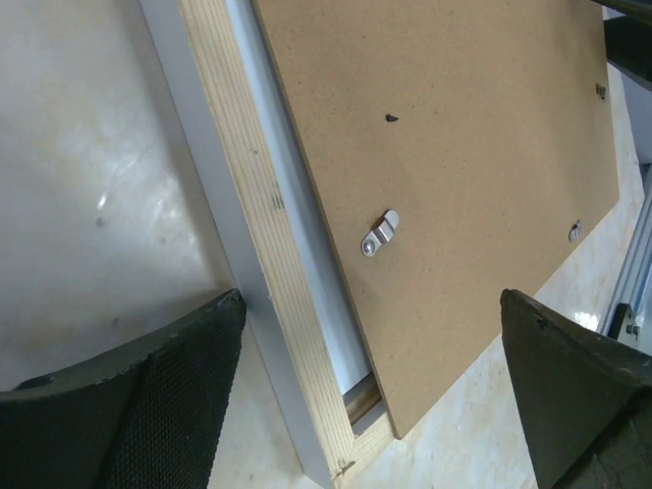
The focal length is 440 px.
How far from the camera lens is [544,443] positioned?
0.348ft

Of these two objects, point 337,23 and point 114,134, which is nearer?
point 114,134

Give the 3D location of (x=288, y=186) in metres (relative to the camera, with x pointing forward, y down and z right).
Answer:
(0.152, -0.020, -0.012)

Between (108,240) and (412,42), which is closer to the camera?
(108,240)

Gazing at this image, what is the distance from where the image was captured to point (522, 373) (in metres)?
0.121

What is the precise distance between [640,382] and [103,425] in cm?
8.9

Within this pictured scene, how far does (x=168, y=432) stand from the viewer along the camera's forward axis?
96 mm

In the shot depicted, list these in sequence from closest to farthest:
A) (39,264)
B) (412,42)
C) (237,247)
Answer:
(39,264), (237,247), (412,42)

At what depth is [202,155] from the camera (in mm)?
138

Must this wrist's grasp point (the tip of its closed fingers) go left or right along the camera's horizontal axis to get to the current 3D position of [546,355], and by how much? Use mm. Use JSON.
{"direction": "right", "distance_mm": 39}

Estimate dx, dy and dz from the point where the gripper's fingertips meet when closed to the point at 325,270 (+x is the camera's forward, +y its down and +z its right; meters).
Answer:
(0.016, -0.010, -0.016)

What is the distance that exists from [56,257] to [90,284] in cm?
1.1

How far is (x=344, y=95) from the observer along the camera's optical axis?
0.518ft

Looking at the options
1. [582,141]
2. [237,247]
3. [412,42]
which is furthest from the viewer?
[582,141]

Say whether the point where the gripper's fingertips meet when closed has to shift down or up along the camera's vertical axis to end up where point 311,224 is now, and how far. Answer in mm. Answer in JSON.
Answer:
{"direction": "up", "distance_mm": 26}

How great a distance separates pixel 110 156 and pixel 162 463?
8.3 centimetres

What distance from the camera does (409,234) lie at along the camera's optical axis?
0.184 m

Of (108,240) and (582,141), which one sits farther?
(582,141)

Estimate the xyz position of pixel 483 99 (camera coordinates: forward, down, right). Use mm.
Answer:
(218, -74, 81)

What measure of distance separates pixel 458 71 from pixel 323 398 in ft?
0.519

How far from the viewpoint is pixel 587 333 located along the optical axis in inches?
3.88

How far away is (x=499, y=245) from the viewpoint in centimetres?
23.6

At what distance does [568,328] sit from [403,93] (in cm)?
11.7

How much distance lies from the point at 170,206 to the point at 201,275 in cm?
2.4

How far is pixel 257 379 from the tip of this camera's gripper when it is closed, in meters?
0.052

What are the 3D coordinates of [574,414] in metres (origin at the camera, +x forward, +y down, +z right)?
(0.091, 0.037, 0.054)

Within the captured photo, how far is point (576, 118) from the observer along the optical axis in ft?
0.987
